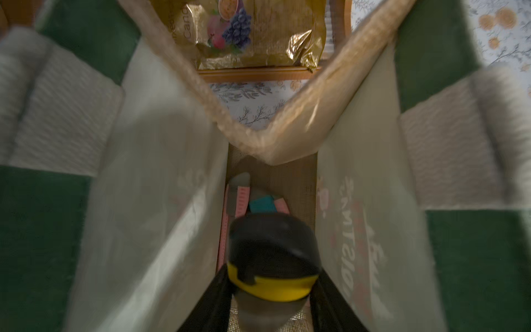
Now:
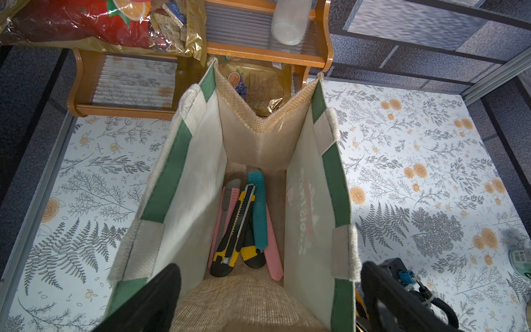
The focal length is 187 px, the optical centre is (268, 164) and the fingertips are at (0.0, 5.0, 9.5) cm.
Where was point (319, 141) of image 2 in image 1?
[422, 166]
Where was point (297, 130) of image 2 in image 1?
[344, 101]
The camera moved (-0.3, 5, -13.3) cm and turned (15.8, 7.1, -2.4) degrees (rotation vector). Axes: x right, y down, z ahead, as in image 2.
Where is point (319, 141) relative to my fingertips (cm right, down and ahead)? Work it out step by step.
Match in image 1: (422, 166)
Lens distortion: small
With the camera's turn undone = (422, 166) rotated by (-15.8, -7.1, 2.4) degrees = (391, 222)
Shift in y = 222 - 141 = 81 px
Pixels from centre = 222 - 164 = 58 px
Depth = (focal length × move down - pixels from centre × move ahead) / shift = (187 × 5 - 58 × (-13.3)) / 81 = (935 - (-771.4)) / 81 = 1706.4 / 81 = 21.1 cm
Right of the camera ≈ 5.8 cm
Down from the camera ≈ -2.4 cm
Offset = (right, down, depth) - fingertips = (5.8, -2.4, 21.1) - (0.0, 5.0, 9.5) = (5.8, -7.4, 11.6) cm
Between the fingers? no
